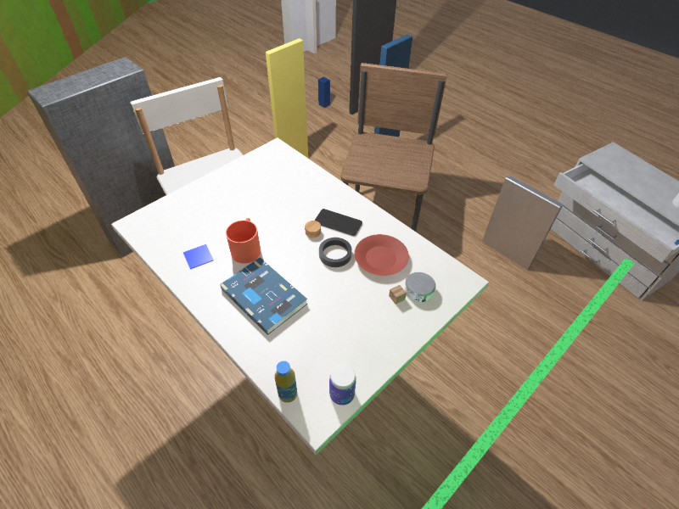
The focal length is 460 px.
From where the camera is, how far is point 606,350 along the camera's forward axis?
217.6 centimetres

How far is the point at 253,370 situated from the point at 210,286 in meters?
0.299

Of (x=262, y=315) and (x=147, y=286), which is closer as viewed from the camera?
(x=262, y=315)

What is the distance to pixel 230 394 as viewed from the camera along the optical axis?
2.010 metres

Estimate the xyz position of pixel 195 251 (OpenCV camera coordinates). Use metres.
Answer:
(-0.432, -0.009, 1.370)

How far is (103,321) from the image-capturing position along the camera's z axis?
7.361ft

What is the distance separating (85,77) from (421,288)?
1.714 meters

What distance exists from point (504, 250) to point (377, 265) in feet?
4.723

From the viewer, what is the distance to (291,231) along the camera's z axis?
1435 mm

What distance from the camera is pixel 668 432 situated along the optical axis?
75.89 inches

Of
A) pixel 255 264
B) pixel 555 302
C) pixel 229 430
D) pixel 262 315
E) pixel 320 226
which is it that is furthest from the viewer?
pixel 555 302

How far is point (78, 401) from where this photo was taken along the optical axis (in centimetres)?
197.8

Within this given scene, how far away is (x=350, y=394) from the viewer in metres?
1.034

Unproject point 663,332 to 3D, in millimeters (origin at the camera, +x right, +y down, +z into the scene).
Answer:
(1597, 383, 2247)

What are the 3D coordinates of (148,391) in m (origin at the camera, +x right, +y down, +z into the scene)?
(-0.845, 0.605, 2.012)

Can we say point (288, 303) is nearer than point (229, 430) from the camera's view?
Yes

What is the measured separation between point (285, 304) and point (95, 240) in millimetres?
1857

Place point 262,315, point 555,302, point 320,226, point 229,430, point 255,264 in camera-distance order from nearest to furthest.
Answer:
point 262,315
point 255,264
point 320,226
point 229,430
point 555,302

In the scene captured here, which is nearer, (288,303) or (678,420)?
(288,303)

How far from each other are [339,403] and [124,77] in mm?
1709

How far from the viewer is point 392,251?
138.0 cm

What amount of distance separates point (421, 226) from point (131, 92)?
1659 millimetres

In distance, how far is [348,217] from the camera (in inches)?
57.73
